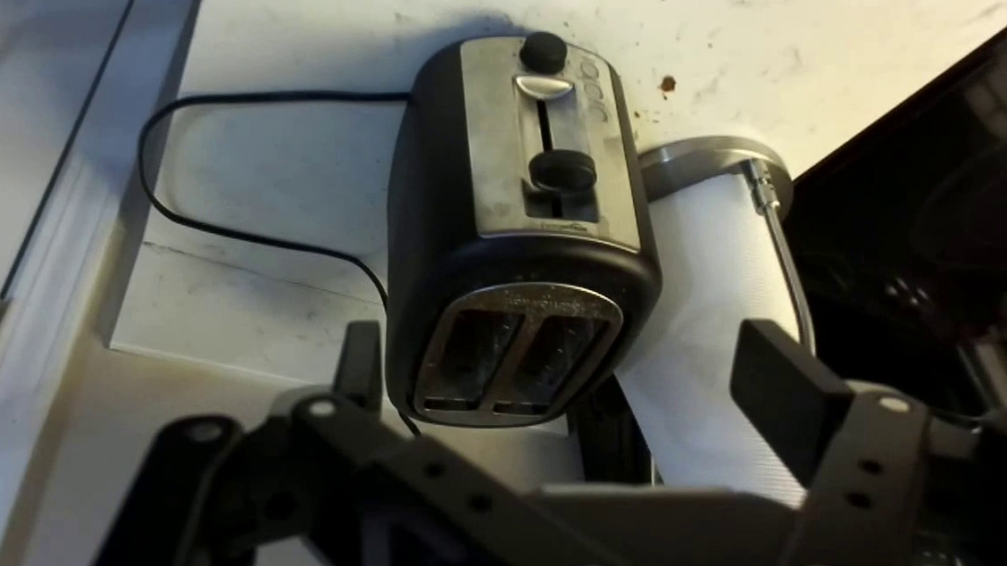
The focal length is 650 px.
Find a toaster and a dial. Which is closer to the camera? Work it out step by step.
Toaster: pixel (524, 262), depth ≈ 33.5 cm
Dial: pixel (544, 52), depth ≈ 38.5 cm
Depths: 33.5 < 38.5
Closer: toaster
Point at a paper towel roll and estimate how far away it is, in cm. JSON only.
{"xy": [712, 320], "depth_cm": 46.9}
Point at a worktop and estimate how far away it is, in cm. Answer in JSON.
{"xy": [311, 34], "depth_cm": 43.1}
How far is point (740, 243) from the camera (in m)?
0.484
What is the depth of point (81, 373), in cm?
54.6
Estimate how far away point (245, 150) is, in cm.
51.2
